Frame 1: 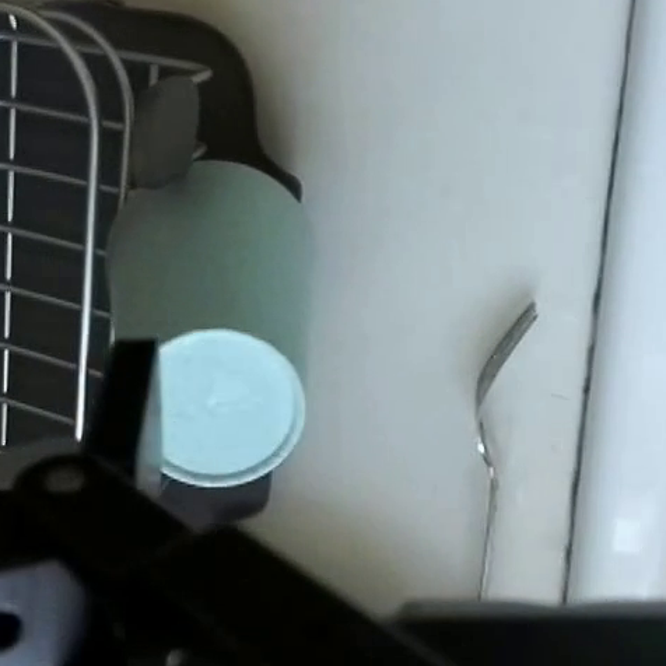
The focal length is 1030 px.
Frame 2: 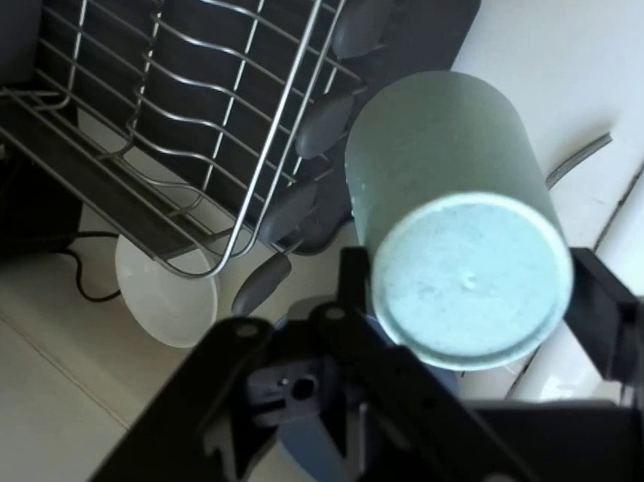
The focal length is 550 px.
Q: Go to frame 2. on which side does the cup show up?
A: right
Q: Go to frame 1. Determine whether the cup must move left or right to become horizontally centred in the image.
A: right
